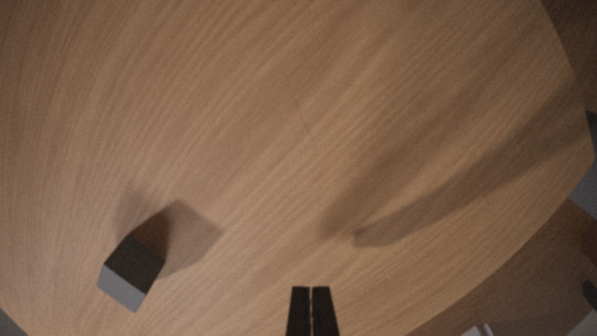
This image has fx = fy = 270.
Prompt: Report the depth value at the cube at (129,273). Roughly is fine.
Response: about 11 centimeters

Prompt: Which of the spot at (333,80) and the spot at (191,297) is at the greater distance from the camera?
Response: the spot at (191,297)

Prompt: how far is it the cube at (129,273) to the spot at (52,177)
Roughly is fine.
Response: about 8 centimeters

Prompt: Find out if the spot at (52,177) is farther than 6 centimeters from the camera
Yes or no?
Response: yes

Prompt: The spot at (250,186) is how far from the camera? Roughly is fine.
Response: about 11 centimeters

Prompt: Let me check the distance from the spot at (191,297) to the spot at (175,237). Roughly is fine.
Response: about 5 centimeters

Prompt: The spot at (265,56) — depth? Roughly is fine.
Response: about 9 centimeters

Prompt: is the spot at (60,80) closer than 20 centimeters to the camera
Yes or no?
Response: yes

